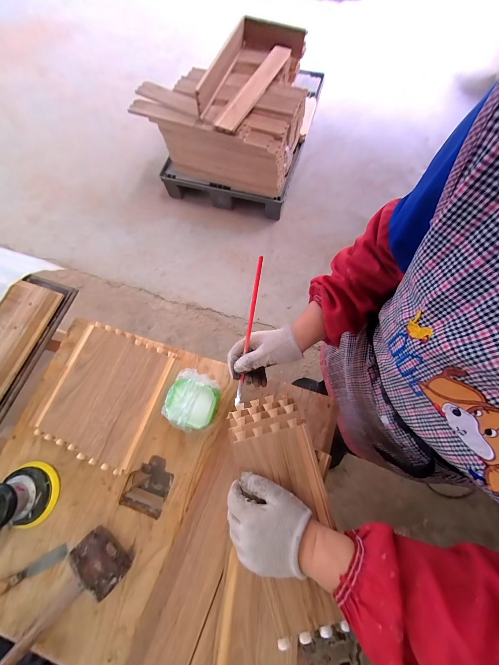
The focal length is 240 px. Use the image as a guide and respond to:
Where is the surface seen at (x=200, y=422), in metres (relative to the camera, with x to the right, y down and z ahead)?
(-0.096, 0.176, 0.473)

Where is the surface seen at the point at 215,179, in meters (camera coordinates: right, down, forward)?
(-0.205, -0.926, 1.459)

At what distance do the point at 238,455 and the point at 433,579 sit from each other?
0.239 metres

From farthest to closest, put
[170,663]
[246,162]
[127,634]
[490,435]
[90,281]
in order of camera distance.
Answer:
[90,281], [246,162], [127,634], [170,663], [490,435]

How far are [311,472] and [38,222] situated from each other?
2020mm

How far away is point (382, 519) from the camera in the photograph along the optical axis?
1056 mm

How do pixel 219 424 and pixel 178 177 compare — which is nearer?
pixel 219 424

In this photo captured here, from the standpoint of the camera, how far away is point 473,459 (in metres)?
0.223

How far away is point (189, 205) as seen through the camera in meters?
1.574

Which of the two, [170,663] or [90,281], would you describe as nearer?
[170,663]

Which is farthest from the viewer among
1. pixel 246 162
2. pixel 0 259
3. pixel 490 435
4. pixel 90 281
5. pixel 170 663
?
pixel 90 281

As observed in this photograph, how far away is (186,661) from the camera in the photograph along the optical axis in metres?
0.383

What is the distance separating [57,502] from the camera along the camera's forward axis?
1.596ft

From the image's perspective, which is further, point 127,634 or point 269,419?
point 127,634

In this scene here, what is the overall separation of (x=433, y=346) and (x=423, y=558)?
0.731 feet

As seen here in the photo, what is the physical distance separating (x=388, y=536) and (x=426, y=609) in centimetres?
5.5

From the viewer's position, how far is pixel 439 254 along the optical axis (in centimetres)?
21.1

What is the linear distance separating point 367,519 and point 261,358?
1.162 meters

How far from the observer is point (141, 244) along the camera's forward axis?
1435 mm

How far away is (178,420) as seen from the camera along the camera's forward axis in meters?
0.443

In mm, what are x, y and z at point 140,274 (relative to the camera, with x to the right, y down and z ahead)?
(-661, -351, 1469)

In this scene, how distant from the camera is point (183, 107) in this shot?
1.249 m

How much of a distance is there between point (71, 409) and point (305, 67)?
100.83 inches
